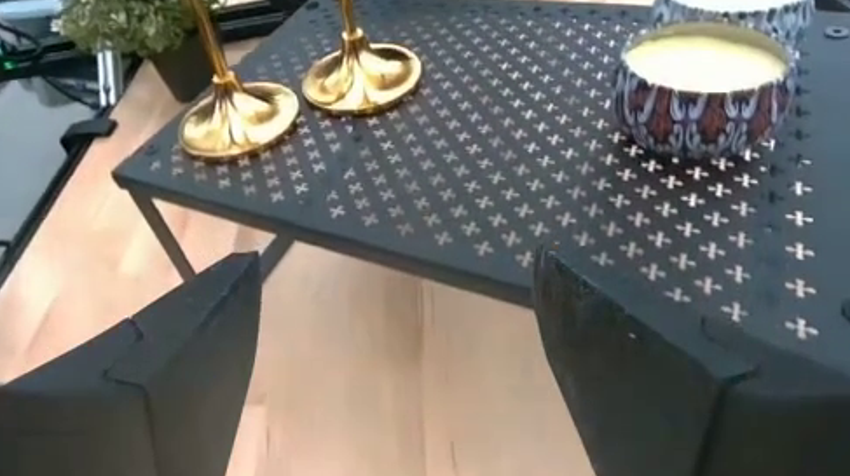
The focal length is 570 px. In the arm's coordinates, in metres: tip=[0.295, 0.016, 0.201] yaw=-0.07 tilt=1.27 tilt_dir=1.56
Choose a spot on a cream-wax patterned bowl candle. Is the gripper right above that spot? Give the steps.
Cream-wax patterned bowl candle: pixel (704, 81)
Where the gripper would land: (440, 460)
Gap right in the picture: about 0.114 m
Gap up in the picture: about 0.106 m
Picture right, in the arm's axes = (cos(yaw), sin(yaw)) = (cos(-0.07), sin(-0.07)) = (0.998, -0.070)
Picture up, in the arm's axes = (-sin(yaw), cos(yaw)) = (0.070, 0.998)
Move = gap right * picture right + gap up * picture up = 0.114 * (0.998, -0.070) + 0.106 * (0.070, 0.998) = (0.121, 0.098) m
Goal = tip + move = (0.295, 0.016) + (0.121, 0.098) = (0.416, 0.114) m
Distance to move = sqrt(0.121^2 + 0.098^2) = 0.156 m
Lined up (within 0.02 m)? 0.156 >= 0.02, so no
